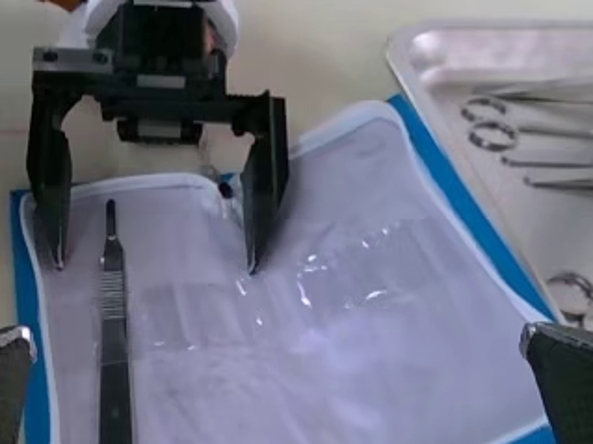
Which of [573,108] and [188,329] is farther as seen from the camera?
[573,108]

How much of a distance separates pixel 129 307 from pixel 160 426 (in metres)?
0.05

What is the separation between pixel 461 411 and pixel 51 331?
14.5cm

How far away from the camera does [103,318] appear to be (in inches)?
10.20

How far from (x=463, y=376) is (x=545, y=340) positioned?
0.535 ft

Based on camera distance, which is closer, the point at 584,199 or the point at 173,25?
the point at 173,25

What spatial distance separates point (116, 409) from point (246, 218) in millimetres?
102

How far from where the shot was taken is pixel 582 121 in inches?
16.30

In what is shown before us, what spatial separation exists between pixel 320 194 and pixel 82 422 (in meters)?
0.14

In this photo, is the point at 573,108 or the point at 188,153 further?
the point at 573,108

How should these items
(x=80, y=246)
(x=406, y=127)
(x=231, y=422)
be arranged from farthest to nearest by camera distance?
(x=406, y=127)
(x=80, y=246)
(x=231, y=422)

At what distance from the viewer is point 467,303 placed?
0.907ft

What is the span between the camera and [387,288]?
0.926 feet

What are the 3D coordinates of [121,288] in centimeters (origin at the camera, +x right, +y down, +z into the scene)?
(-6.6, 2.5, 27.1)

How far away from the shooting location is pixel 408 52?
407mm

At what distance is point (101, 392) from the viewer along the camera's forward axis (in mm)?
234

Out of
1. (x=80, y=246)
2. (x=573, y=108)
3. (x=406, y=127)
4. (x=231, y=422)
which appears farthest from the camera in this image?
(x=573, y=108)

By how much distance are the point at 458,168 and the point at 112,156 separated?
15.2 centimetres

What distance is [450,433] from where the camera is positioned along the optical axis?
0.781 feet

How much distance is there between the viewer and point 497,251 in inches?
11.22

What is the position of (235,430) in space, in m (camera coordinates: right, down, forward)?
(-0.020, 0.068, 0.234)

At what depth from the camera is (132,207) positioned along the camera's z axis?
0.30 m

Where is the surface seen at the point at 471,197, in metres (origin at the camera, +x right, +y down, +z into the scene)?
(0.069, -0.009, 0.307)
